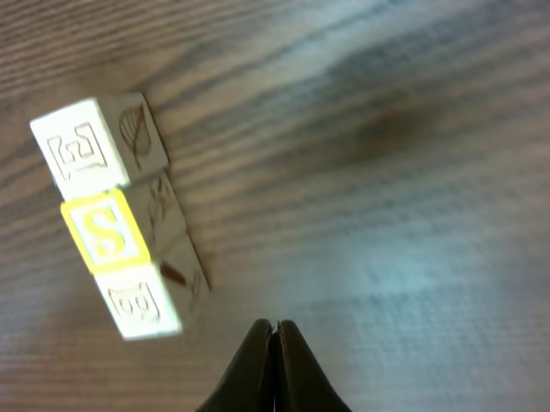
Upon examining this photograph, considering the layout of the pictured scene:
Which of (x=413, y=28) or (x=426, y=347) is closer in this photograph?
(x=413, y=28)

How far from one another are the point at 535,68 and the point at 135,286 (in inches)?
6.08

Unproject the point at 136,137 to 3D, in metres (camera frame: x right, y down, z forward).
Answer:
(-0.051, -0.025, 0.137)

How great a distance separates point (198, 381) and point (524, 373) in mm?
148

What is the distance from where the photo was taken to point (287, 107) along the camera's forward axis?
13.5 cm

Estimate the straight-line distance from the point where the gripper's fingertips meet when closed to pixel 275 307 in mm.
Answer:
72

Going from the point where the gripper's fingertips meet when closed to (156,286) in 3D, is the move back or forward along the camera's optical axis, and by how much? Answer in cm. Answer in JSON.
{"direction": "forward", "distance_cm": 4.3}

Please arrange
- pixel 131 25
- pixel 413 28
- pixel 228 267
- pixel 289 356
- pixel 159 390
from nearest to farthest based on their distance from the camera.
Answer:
pixel 289 356
pixel 413 28
pixel 131 25
pixel 228 267
pixel 159 390

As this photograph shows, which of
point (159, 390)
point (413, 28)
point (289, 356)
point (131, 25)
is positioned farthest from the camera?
point (159, 390)

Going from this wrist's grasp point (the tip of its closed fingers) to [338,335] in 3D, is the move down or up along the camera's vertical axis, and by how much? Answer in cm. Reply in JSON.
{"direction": "down", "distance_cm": 2.3}

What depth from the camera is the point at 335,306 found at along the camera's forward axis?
15.8cm

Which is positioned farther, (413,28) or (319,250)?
(319,250)

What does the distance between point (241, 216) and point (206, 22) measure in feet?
0.244

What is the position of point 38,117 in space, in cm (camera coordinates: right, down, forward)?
(-10.4, -3.9, 16.1)

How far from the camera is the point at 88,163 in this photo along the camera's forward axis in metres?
0.127

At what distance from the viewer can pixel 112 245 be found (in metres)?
0.137

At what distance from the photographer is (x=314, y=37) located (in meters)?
0.125

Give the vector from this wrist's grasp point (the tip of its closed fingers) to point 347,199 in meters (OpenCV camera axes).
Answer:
(0.028, -0.037, 0.047)

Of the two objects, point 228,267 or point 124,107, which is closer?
point 124,107

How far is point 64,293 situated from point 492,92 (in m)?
0.212

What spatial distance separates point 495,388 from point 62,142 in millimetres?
194

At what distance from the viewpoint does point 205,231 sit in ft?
0.528

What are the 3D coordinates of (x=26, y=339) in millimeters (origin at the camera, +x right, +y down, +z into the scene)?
(-143, 77, 213)

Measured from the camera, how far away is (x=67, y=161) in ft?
0.422

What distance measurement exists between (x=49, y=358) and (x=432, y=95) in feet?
0.788

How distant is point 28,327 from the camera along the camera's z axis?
0.209m

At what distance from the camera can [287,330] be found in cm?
8.5
